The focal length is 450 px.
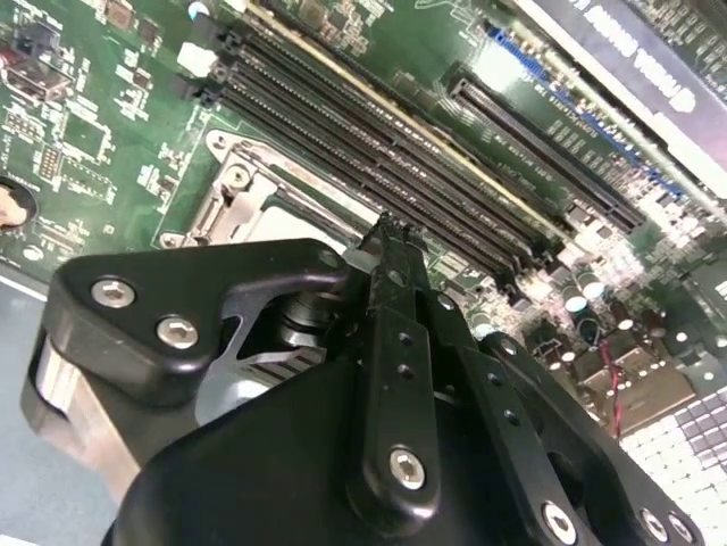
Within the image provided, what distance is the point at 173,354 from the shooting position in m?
0.066

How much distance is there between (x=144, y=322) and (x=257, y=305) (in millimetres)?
28

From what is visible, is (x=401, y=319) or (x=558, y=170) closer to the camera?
(x=401, y=319)

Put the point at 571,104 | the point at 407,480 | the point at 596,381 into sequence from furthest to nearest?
the point at 596,381 > the point at 571,104 > the point at 407,480

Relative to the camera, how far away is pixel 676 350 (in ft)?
0.634

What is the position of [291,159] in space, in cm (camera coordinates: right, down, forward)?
(-2.7, -4.2, 17.1)

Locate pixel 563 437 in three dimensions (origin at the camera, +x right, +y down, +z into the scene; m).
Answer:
(0.043, 0.035, 0.095)

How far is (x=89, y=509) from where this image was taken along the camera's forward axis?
0.568ft

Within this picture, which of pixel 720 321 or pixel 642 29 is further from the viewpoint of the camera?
pixel 720 321

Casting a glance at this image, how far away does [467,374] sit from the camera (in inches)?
3.60

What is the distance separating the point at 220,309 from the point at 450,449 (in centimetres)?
4.7

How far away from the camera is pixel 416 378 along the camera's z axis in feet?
0.268

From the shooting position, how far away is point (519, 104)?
0.153 meters

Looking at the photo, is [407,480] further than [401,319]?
No

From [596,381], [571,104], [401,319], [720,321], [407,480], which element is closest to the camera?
[407,480]

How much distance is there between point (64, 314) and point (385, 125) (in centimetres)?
12.0

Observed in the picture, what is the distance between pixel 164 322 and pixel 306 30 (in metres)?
0.114

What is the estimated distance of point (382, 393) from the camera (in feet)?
0.243

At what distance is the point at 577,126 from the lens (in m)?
0.156

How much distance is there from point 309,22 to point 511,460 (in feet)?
0.450

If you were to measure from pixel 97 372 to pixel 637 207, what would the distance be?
184 millimetres

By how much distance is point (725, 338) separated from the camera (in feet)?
0.583

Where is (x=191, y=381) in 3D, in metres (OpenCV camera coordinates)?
(-0.026, 0.017, 0.069)
